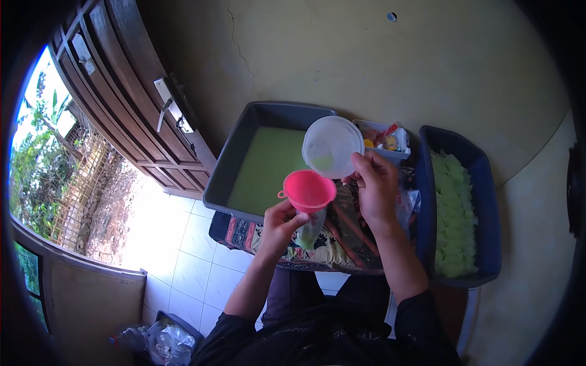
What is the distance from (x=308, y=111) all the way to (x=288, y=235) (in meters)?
0.400

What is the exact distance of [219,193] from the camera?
0.486m

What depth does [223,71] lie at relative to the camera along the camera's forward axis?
1.555 feet

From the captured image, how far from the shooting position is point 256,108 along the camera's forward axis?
57.1 centimetres

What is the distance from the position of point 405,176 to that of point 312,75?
1.458 feet

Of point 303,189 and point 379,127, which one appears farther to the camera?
point 379,127

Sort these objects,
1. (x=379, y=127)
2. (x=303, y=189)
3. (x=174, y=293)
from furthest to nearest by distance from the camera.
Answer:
(x=174, y=293)
(x=379, y=127)
(x=303, y=189)

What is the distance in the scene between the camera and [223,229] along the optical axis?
20.51 inches

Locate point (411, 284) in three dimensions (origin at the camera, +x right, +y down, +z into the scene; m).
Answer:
(0.229, 0.188, 0.284)

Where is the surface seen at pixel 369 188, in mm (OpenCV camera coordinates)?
(101, -2, 242)

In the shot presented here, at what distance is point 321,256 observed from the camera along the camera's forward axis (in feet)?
1.572

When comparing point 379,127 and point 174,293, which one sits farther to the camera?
point 174,293

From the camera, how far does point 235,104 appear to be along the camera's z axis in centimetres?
60.5

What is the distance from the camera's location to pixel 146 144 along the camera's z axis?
0.682 m

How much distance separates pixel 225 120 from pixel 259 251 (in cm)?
55.9

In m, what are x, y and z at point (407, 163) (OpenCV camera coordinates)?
(0.400, -0.094, 0.580)

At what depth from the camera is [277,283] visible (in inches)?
22.14

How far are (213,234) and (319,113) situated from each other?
49.7cm

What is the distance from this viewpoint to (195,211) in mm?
1268

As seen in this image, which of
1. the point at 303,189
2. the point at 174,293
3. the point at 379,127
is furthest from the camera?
the point at 174,293

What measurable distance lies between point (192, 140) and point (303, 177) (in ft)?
1.766

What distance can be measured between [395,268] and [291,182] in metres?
0.252
